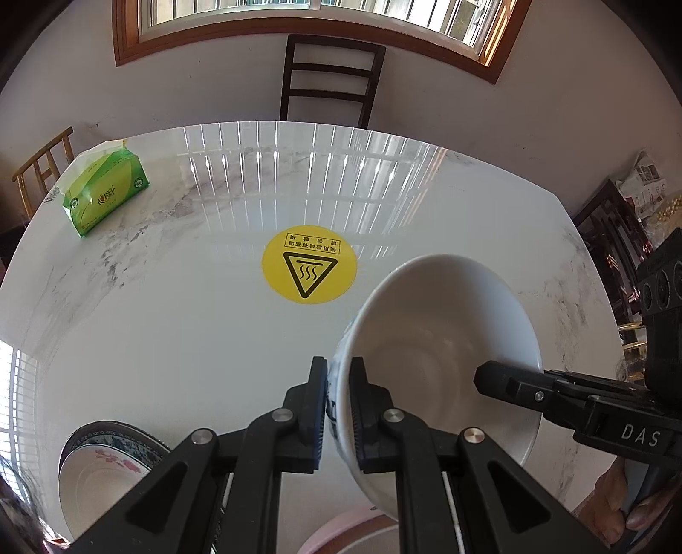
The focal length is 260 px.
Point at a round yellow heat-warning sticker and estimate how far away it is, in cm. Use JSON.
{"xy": [309, 264], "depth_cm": 26.9}
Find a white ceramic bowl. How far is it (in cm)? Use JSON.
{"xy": [441, 316], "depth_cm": 13.6}
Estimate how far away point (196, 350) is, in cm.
20.8
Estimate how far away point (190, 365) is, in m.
0.201
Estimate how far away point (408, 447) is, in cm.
6.2
